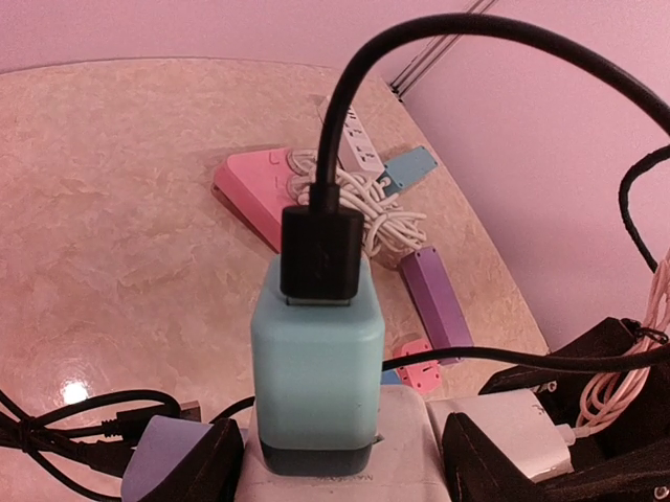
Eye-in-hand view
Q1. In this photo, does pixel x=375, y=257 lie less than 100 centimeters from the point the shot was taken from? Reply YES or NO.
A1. YES

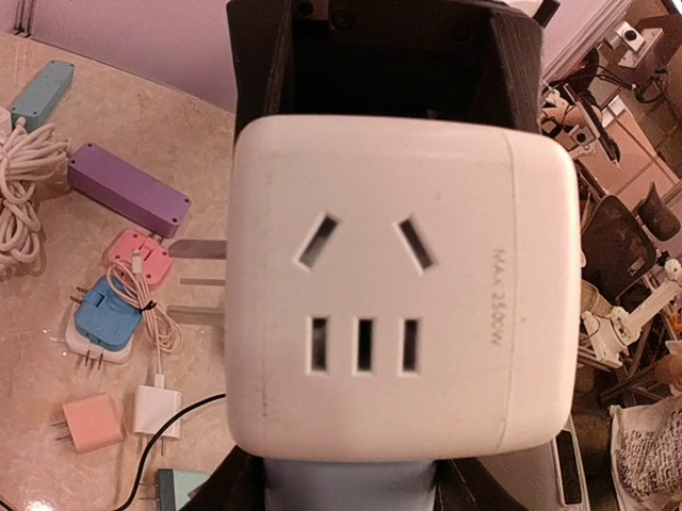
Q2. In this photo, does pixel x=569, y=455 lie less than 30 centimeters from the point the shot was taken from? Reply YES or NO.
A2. NO

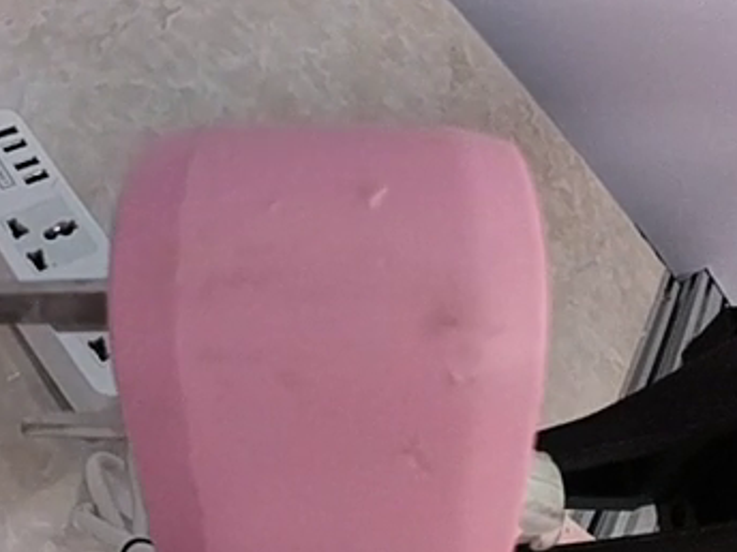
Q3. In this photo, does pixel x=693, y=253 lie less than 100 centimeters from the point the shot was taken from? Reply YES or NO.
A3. YES

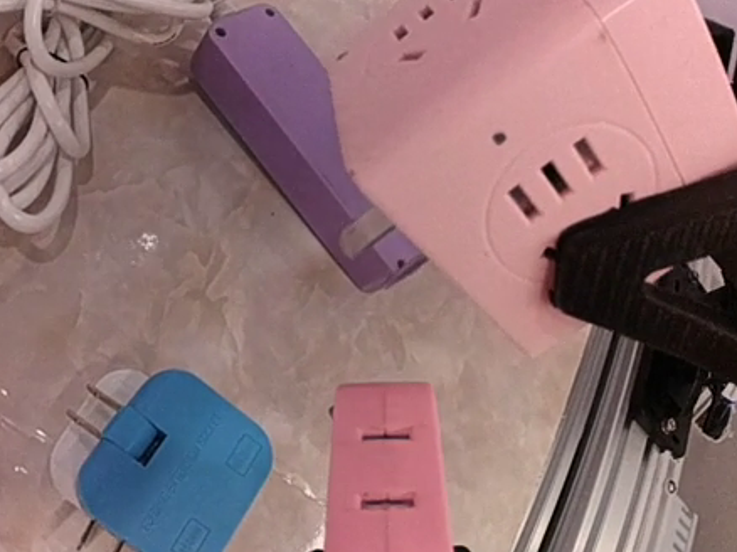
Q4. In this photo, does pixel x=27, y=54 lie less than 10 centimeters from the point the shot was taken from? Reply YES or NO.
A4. NO

